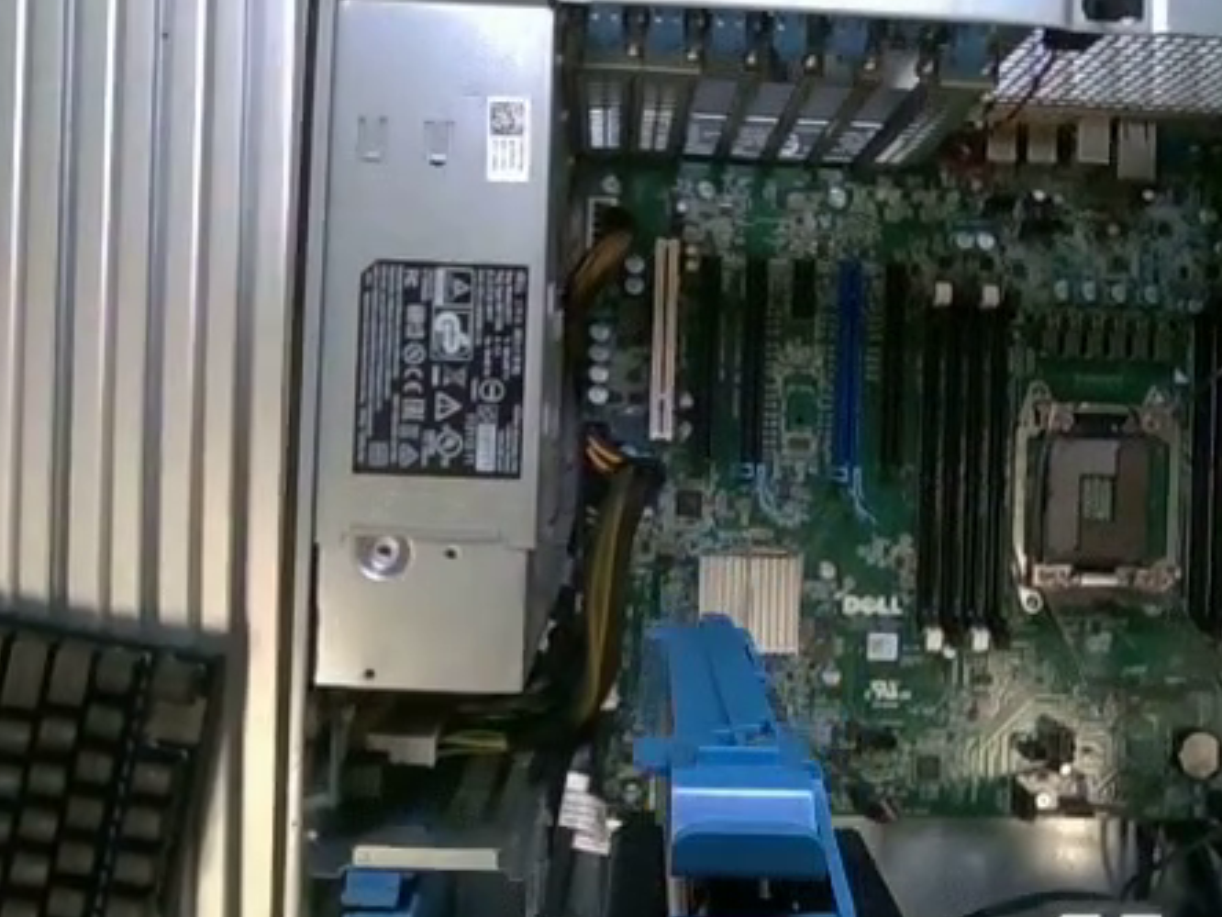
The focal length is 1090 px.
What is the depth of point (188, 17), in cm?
48.4
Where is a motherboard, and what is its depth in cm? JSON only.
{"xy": [959, 408], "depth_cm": 48.2}
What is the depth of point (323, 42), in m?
0.323
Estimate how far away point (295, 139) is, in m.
0.487
